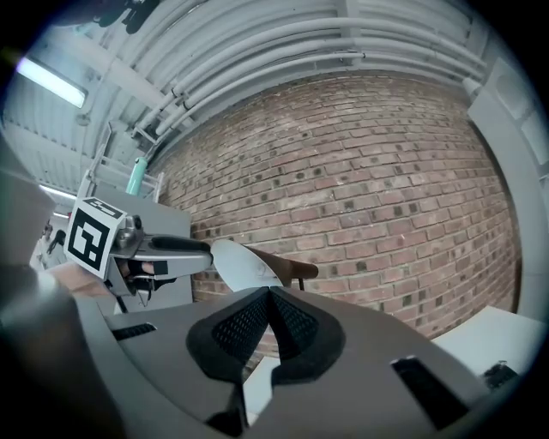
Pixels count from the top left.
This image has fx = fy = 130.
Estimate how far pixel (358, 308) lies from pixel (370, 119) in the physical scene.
approx 848 mm
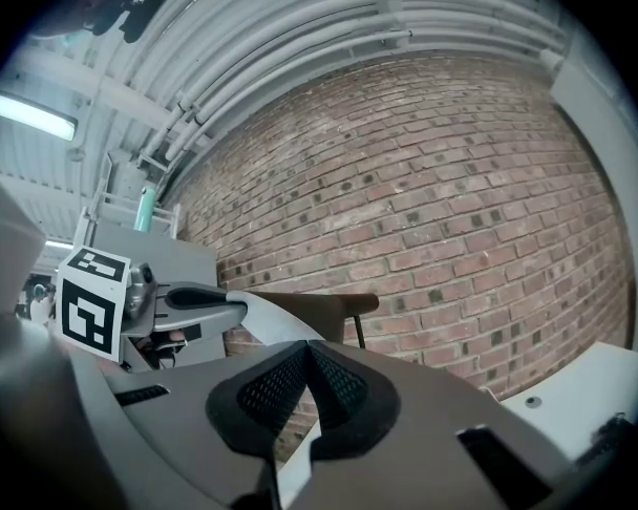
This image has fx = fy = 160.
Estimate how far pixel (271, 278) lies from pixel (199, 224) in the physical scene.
approx 686 mm
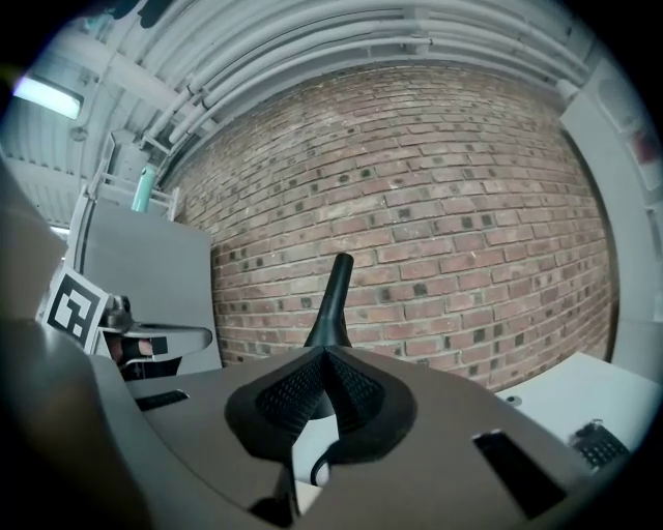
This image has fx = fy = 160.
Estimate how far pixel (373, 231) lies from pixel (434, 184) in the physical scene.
approx 263 mm
